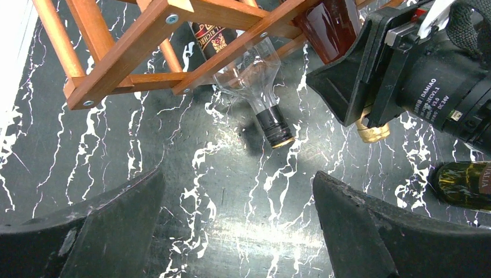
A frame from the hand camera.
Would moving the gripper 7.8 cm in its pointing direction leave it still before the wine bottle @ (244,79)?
Yep
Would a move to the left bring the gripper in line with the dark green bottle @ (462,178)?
Nope
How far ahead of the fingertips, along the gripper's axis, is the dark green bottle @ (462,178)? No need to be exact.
0.11 m
